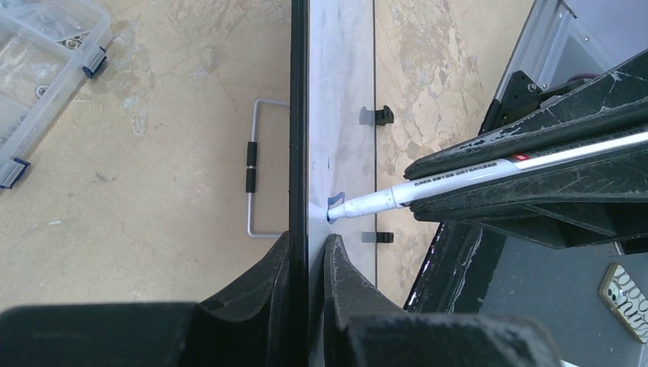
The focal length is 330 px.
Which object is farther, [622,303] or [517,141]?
[622,303]

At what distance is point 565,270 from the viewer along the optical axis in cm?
53.6

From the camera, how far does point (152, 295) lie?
311mm

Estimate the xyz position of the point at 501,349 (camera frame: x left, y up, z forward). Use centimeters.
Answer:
(-1.7, -1.6, 3.2)

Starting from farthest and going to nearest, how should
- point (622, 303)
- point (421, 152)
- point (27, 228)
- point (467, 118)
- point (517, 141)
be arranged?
point (622, 303)
point (467, 118)
point (421, 152)
point (27, 228)
point (517, 141)

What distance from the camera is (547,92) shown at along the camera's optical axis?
46.5 cm

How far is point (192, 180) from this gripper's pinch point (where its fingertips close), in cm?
22.9

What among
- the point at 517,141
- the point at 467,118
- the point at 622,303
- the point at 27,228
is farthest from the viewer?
the point at 622,303

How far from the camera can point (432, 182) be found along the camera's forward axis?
121 mm

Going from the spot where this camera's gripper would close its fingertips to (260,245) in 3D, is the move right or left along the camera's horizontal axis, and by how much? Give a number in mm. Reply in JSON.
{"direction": "left", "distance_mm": 66}

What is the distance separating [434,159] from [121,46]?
33.6 cm

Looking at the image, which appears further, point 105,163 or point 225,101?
point 225,101

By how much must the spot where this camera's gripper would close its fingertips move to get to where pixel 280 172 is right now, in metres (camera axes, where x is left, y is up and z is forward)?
(0.047, 0.040, 0.220)

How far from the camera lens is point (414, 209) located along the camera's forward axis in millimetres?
124

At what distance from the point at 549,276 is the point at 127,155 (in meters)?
0.609

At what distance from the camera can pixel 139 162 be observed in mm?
316

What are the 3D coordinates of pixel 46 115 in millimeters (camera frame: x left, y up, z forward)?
(251, 63, 287)

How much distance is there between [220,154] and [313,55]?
0.255 m

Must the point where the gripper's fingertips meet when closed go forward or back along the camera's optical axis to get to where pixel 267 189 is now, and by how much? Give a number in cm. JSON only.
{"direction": "forward", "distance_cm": 21.3}

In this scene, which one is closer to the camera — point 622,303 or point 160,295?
point 160,295

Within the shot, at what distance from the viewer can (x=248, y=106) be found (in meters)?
0.361

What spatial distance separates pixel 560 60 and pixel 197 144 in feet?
2.041

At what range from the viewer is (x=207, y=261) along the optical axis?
33.2 cm

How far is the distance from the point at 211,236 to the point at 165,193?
62 millimetres

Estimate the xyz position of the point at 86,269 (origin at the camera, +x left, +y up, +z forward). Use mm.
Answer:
(219, -75, 293)

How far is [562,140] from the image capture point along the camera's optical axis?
10.9 cm

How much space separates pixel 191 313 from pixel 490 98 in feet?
1.839
